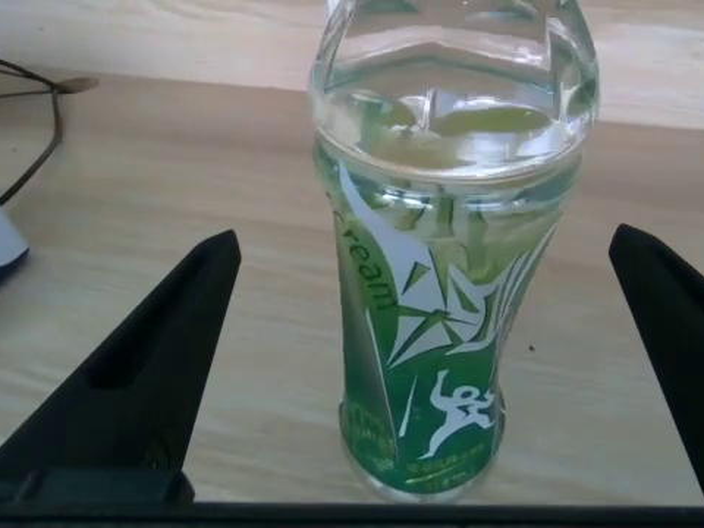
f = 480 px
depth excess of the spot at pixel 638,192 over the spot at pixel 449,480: 160 millimetres
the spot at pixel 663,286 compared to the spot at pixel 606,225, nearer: the spot at pixel 663,286
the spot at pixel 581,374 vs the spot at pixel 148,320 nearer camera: the spot at pixel 148,320
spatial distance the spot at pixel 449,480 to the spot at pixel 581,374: 105 millimetres
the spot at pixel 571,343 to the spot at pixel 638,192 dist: 161 millimetres
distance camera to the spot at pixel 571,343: 253 millimetres
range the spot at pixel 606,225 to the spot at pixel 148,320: 314 millimetres
